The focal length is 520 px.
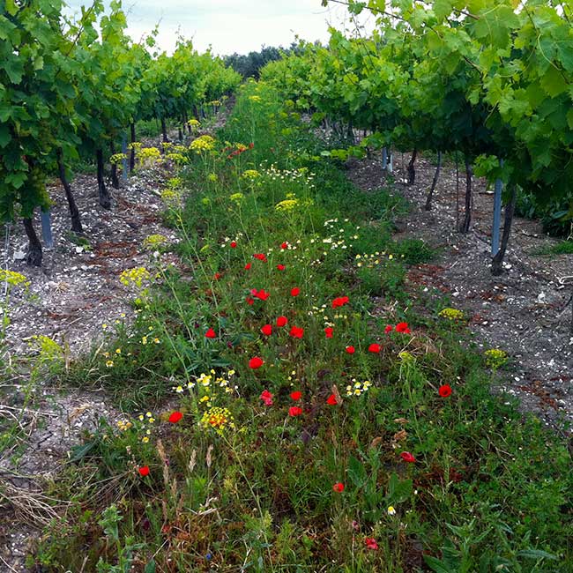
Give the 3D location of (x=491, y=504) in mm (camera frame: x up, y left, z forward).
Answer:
(-997, -937, 2395)

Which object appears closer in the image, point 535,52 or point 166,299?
point 535,52

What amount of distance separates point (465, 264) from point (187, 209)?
3.52 meters

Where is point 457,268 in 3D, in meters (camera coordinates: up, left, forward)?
(0.18, -1.71, 5.22)

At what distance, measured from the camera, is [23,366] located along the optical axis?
364 centimetres

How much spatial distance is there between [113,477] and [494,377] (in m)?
2.32

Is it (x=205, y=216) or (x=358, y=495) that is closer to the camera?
(x=358, y=495)

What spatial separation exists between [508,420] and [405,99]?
3271 mm

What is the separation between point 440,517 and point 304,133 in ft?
34.6

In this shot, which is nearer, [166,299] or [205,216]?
[166,299]

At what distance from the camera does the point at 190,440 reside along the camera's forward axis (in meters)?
2.93

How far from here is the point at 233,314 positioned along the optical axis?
3992 mm

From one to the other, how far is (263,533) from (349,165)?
26.2 ft

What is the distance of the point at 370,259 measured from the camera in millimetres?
4562

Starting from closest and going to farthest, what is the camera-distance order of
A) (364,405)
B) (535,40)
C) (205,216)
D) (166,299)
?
(535,40)
(364,405)
(166,299)
(205,216)

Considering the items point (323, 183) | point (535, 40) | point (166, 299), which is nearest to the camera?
point (535, 40)

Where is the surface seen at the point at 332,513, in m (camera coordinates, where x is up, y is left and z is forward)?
(-1.04, -0.21, 2.40)

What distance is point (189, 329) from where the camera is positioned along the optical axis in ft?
12.7

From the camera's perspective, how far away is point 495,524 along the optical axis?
6.75 ft

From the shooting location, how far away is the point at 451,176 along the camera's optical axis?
9.25 meters

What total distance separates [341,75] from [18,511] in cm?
755

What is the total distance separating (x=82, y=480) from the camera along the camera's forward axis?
2.64 meters

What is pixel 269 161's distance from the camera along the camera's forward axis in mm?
8617
